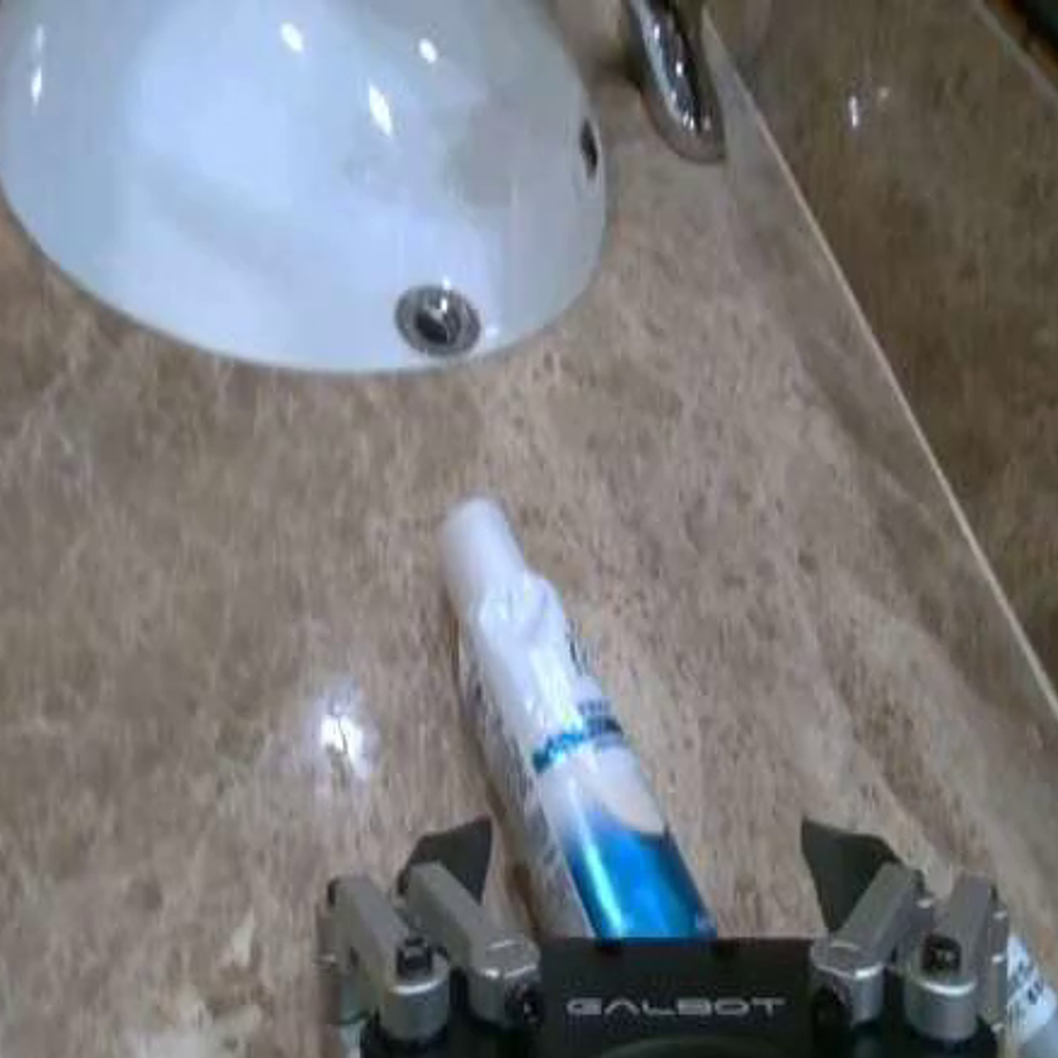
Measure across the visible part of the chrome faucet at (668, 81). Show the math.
Actual span ≈ 4.2 cm
Opposite edges: (642, 88), (708, 73)
Span in the image = √((708 - 642)² + (88 - 73)²) = 68 px
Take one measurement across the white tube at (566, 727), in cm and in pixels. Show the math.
Actual span ≈ 4.0 cm
Opposite edges: (484, 765), (611, 707)
Span in the image = √((611 - 484)² + (765 - 707)²) = 140 px
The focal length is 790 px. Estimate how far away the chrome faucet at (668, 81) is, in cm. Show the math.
Distance from the camera = focal length × actual span / span in the image = 790 × 4.2 / 68 = 48.8 cm
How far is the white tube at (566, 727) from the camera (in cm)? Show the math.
Distance from the camera = focal length × actual span / span in the image = 790 × 4.0 / 140 = 22.6 cm
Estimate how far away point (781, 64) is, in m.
0.517
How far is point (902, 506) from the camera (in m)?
0.372
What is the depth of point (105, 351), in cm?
29.7
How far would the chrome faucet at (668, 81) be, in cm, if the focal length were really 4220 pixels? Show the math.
Distance from the camera = focal length × actual span / span in the image = 4220 × 4.2 / 68 = 260.6 cm
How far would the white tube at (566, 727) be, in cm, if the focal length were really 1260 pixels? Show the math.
Distance from the camera = focal length × actual span / span in the image = 1260 × 4.0 / 140 = 36.0 cm
